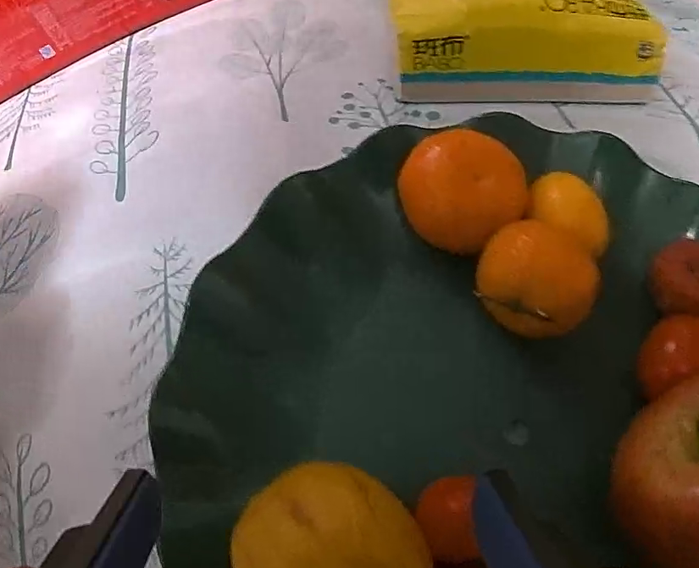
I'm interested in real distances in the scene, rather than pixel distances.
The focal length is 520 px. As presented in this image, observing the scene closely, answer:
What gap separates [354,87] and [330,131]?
34mm

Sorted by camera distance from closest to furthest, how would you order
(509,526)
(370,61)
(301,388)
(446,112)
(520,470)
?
(509,526), (520,470), (301,388), (446,112), (370,61)

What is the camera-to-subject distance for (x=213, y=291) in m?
0.18

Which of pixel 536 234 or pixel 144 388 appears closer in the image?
pixel 536 234

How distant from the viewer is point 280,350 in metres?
0.18

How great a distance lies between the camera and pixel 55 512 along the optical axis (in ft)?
0.55

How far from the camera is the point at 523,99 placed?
0.23 meters

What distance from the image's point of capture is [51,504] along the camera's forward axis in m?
0.17

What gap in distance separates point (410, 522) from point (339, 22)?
0.908 feet

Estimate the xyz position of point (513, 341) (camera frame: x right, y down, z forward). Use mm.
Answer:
(58, 19, 176)

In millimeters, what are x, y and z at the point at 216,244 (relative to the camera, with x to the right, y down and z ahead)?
(-57, -18, 218)

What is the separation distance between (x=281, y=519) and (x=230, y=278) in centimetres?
9.1

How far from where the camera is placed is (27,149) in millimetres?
274

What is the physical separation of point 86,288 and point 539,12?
239mm

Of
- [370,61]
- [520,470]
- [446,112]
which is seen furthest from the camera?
[370,61]

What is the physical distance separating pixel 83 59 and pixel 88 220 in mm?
164

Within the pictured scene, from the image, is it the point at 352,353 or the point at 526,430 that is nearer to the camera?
the point at 526,430

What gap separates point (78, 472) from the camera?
0.577ft

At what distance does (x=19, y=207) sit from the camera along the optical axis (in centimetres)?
25.0

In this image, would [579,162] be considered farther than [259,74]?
No

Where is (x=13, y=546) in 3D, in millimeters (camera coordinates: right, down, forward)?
(-140, 107, 162)

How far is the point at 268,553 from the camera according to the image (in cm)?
11.1

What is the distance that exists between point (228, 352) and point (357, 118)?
0.442 feet
